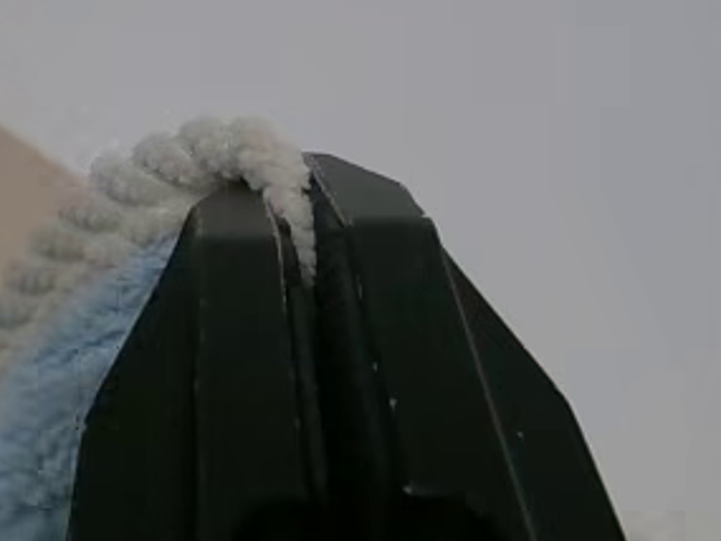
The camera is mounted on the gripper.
(1) What depth does the camera see the point at (x=512, y=506) at (centimeters)?
Solution: 6.5
(2) Is the point at (x=160, y=297) more than 10 cm from where the picture was taken? Return a boolean.
Solution: False
(3) From this vantage point, how far off is the point at (x=150, y=319) (centimeters)?
Solution: 7.4
(4) Give me the depth of the point at (x=352, y=425). In centimeters, please.
Solution: 7.0
(5) If I'm looking through this camera, how far away is the point at (x=438, y=405) (centimeters)?
Solution: 6.7
(6) Is the gap between the camera and the point at (x=426, y=334) smaller than 5 cm? Return a boolean.
Solution: False
(7) How far off is the point at (x=145, y=350) from whoever took this picture (centimeters)?
Solution: 7.1
